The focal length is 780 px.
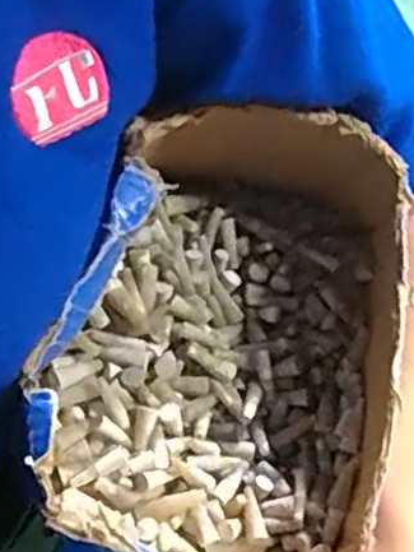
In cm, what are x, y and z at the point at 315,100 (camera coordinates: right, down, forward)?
(3.8, -6.1, 27.6)

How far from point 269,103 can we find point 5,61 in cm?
9.6

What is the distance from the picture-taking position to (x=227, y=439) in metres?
0.297

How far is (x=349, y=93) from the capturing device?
10.98 inches

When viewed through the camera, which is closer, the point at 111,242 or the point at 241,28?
the point at 241,28

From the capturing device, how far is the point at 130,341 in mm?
291

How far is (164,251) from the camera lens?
30.8 cm

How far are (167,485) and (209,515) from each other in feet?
0.063

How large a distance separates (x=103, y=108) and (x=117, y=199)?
4.5 cm

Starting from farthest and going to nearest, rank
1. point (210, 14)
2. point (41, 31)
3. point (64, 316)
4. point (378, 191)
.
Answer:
point (378, 191), point (64, 316), point (210, 14), point (41, 31)

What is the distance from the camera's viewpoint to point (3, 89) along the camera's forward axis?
0.214m

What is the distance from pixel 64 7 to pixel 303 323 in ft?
0.504

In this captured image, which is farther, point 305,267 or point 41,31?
point 305,267

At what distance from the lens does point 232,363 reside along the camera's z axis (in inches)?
11.87

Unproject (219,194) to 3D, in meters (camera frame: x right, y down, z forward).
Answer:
(0.005, -0.033, 0.323)

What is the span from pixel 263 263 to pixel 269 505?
97 mm

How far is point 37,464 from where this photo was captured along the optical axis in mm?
232

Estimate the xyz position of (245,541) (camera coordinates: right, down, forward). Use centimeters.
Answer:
(1.4, 9.7, 27.6)

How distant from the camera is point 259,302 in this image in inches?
12.40

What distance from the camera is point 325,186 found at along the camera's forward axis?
0.324 meters

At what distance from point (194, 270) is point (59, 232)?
8.4 centimetres

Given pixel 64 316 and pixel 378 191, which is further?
pixel 378 191

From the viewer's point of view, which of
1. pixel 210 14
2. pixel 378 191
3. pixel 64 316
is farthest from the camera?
pixel 378 191
